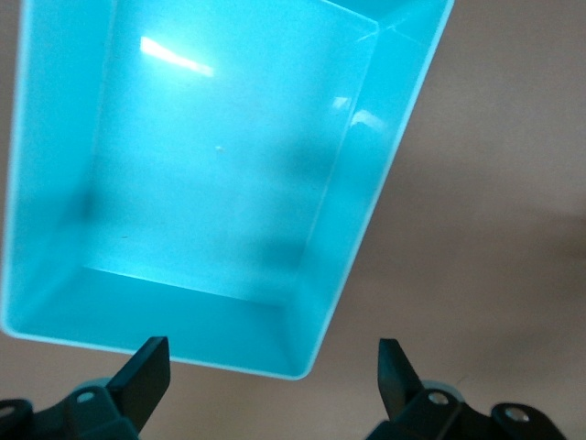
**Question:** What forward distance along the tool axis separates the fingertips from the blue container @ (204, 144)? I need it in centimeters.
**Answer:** Around 17.5 centimeters.

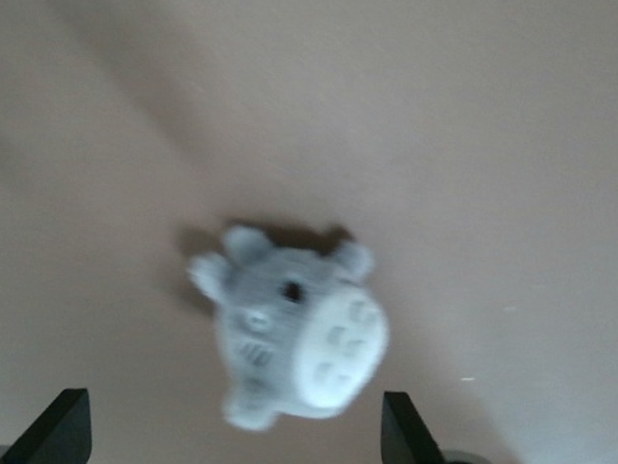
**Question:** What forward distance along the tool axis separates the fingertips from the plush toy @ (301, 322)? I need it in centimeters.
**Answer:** Around 6.1 centimeters.

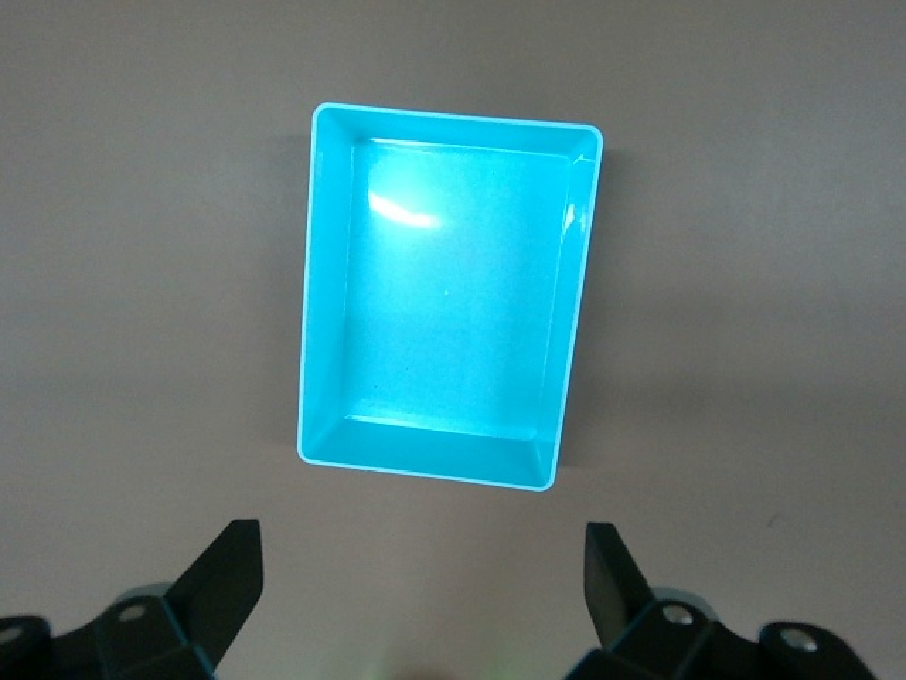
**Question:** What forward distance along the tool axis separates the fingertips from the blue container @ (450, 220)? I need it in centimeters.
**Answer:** Around 41.1 centimeters.

